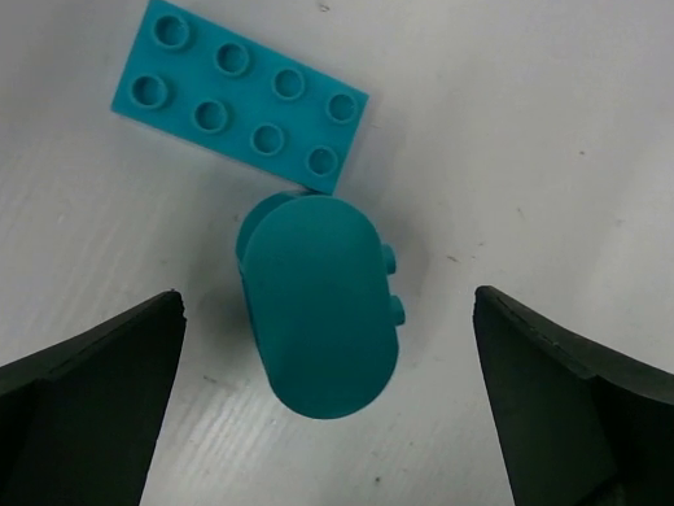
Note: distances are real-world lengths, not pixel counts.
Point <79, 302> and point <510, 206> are 14.6 centimetres apart.
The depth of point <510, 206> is 18.5 centimetres.
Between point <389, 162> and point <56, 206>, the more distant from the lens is point <389, 162>.
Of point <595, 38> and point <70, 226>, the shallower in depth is point <70, 226>.
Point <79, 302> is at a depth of 15.2 centimetres.
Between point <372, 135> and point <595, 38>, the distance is 9.5 centimetres.
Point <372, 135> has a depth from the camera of 16.7 centimetres.
